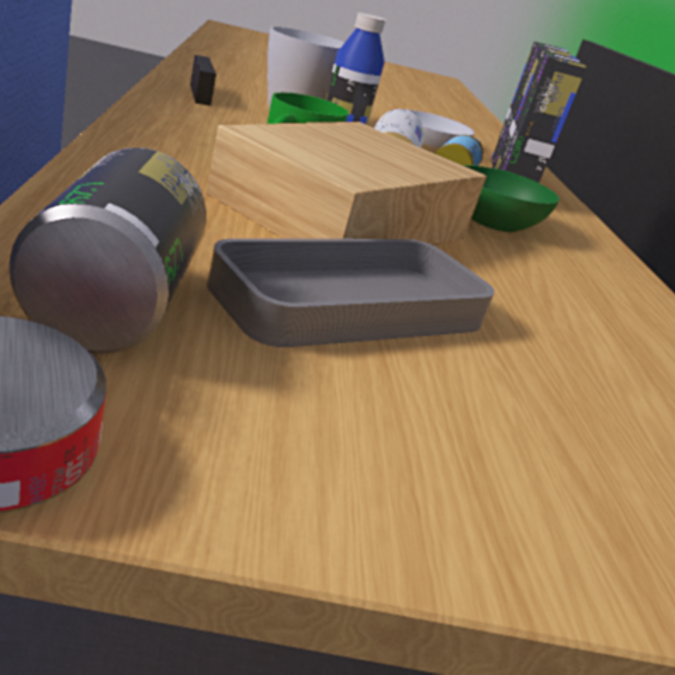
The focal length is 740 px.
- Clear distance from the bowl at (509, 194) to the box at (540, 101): 4cm
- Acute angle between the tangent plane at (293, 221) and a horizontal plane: 90°
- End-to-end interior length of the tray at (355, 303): 17cm
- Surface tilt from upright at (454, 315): 0°
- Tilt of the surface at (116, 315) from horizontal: 90°
